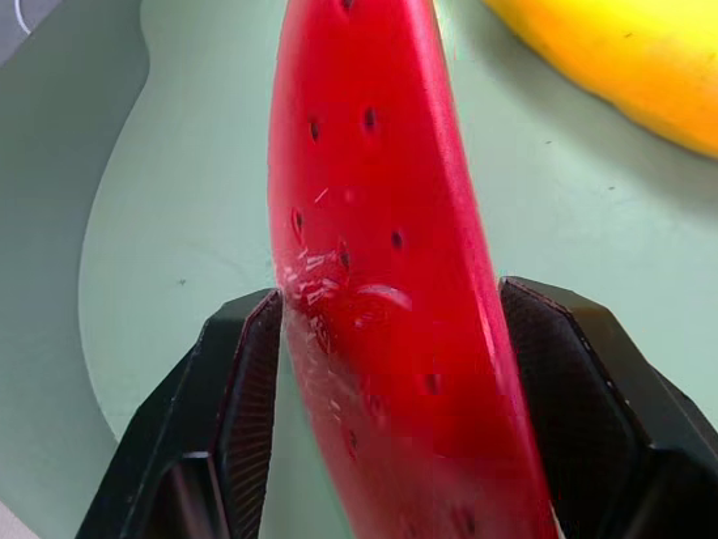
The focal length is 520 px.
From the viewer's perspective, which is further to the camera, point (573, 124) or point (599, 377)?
point (573, 124)

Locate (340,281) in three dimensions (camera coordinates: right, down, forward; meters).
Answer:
(-0.003, 0.002, 0.084)

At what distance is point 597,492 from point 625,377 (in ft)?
0.048

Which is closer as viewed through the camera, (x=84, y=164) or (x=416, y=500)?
(x=416, y=500)

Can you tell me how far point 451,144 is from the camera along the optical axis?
2.41 inches

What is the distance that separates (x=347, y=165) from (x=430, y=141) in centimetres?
1.7

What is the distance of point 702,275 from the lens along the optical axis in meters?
0.127

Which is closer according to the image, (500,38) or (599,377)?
(599,377)

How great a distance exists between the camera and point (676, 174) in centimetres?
13.4

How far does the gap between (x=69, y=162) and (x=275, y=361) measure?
78 mm

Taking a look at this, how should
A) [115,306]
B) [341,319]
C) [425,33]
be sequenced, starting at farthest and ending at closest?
[115,306] > [341,319] > [425,33]

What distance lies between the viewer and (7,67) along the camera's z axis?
0.393 feet

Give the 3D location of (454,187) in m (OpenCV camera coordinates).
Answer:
(0.011, -0.010, 0.061)

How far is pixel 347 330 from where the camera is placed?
8.5 cm

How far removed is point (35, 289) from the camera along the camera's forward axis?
11.1cm

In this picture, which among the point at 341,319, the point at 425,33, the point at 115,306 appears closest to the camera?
the point at 425,33

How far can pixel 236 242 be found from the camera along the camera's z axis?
12.1 centimetres

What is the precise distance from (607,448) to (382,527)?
0.140ft

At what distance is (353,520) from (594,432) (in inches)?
2.06

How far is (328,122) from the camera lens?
7.8 centimetres

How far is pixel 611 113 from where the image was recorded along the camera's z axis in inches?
5.40

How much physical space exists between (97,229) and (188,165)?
0.086 feet

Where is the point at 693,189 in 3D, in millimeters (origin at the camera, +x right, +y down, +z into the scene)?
(86, -21, 134)
